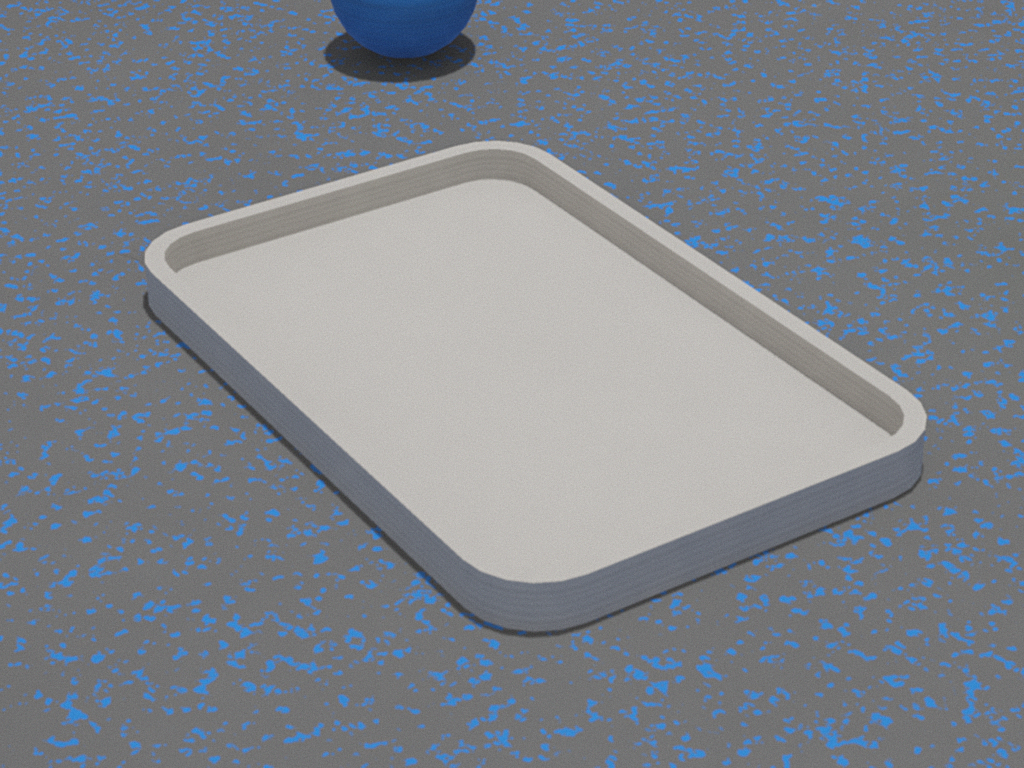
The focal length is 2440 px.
The direct distance between the tray seen at (532, 380) and the spot at pixel (393, 401) works out to 0.032 m.
A string stretched from the spot at pixel (566, 236) to the spot at pixel (567, 432) would measure 0.089 m.
Of the pair the spot at pixel (652, 415) and the spot at pixel (566, 46), the one farther out is the spot at pixel (566, 46).
Measured point to point, the spot at pixel (677, 459) and the spot at pixel (566, 46) are 0.223 m apart.
The camera's distance to the tray seen at (532, 380) comes out to 0.541 m.
The distance separating the spot at pixel (396, 579) and the spot at pixel (652, 415) is roughly 0.077 m.
From the lens, the spot at pixel (393, 401) is about 0.534 m away.
